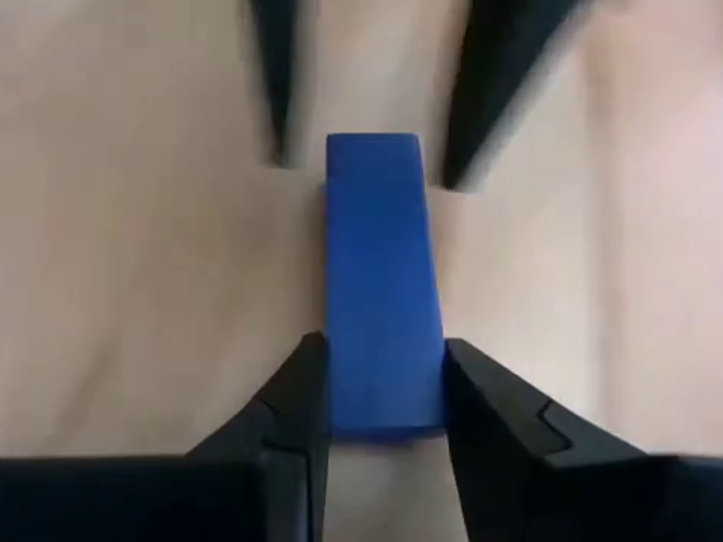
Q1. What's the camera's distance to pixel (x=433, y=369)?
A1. It's roughly 95 mm from the lens.

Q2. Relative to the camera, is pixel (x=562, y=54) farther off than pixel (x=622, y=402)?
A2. yes

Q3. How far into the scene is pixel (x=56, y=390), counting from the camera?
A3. That's 96 mm.

